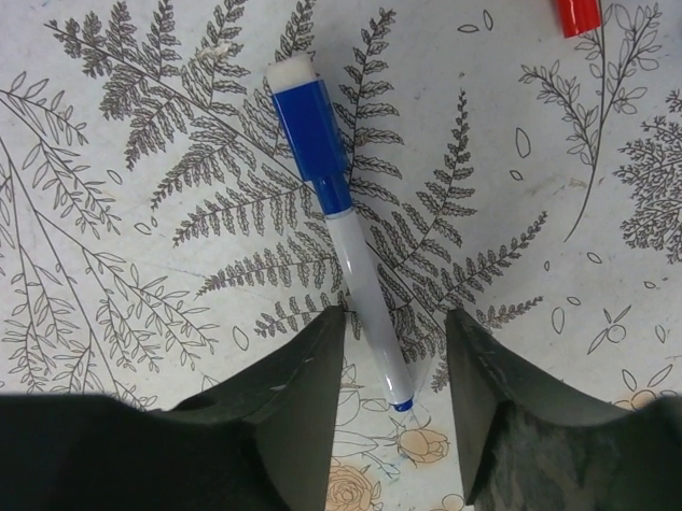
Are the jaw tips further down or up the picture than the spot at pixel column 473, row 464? up
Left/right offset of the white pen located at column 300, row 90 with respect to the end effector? 0.9 inches left
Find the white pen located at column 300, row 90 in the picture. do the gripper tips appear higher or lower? lower
